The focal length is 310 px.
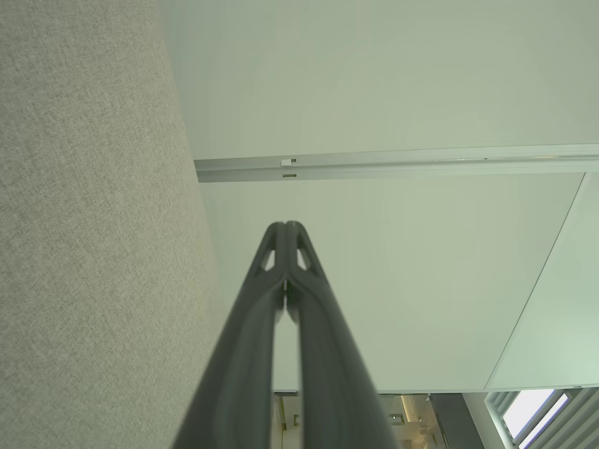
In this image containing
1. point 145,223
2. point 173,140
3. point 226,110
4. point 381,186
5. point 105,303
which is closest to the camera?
point 105,303

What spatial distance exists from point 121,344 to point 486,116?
0.795m

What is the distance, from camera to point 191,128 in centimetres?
69.3

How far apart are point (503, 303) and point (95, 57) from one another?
45.90 inches

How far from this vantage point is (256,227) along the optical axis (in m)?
0.833

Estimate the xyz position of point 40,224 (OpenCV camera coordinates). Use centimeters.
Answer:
(-13.6, 0.0, 14.8)

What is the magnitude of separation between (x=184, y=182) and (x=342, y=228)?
55.0 cm

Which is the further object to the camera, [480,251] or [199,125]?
[480,251]

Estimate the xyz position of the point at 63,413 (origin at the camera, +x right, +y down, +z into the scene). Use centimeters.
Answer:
(-13.5, 10.9, 16.2)

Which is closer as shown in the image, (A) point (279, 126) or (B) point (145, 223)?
(B) point (145, 223)

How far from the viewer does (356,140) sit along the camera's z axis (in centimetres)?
71.5

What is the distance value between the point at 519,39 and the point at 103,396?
33.95 inches

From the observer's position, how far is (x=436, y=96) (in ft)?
2.192

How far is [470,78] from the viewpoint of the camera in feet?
2.138

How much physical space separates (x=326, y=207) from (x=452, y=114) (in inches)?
13.91

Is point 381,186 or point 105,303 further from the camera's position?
point 381,186

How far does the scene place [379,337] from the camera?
1.067 metres

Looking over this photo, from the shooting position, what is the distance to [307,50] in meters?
0.612

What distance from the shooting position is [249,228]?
836mm

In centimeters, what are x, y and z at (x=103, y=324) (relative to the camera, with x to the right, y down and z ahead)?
(-13.3, 6.9, 19.8)

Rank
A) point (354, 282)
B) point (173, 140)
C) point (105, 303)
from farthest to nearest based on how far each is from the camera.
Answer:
point (354, 282) > point (173, 140) > point (105, 303)

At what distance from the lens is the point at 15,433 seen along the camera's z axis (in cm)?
13.3

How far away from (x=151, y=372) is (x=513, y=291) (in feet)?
3.454
